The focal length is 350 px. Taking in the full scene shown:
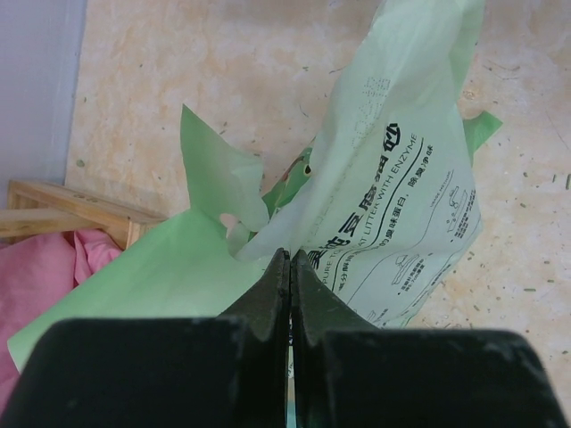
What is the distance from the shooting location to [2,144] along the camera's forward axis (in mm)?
450

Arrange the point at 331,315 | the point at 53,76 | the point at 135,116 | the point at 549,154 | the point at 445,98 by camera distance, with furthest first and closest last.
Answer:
the point at 53,76 > the point at 135,116 > the point at 549,154 > the point at 445,98 > the point at 331,315

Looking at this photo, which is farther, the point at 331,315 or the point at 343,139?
the point at 343,139

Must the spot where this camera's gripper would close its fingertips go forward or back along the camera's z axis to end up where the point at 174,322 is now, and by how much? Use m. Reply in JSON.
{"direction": "back", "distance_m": 0.115}

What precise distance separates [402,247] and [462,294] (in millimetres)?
179

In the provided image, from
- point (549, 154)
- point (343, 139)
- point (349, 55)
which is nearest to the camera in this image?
point (343, 139)

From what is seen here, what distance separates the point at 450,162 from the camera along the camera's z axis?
0.173 meters

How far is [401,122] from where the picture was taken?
142mm

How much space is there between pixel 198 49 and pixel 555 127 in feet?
1.209

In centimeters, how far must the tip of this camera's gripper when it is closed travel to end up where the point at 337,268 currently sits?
3.2

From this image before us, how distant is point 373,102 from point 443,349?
0.362 feet

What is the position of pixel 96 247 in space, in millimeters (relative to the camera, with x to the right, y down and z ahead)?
(-244, 41, 436)

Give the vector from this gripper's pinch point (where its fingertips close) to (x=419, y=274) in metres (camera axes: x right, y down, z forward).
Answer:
(0.076, 0.016, 0.057)

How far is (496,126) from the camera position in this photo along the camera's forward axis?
29.7 centimetres

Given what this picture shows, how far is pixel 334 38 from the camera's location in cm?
34.6

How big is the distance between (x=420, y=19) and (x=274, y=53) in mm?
273

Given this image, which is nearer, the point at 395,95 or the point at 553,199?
the point at 395,95

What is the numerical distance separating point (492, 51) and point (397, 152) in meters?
0.228

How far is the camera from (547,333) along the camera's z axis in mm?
294

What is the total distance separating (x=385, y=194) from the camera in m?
0.154

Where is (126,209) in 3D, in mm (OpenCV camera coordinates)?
(-206, -7, 437)

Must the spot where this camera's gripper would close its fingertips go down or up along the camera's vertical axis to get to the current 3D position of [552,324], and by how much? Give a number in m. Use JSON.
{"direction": "down", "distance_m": 0.074}

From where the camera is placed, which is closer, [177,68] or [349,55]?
[349,55]

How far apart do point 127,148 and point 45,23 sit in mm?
200

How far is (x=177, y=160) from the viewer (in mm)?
426

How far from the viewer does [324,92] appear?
35.3cm

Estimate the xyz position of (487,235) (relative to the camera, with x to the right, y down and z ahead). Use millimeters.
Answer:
(175, 19, 306)
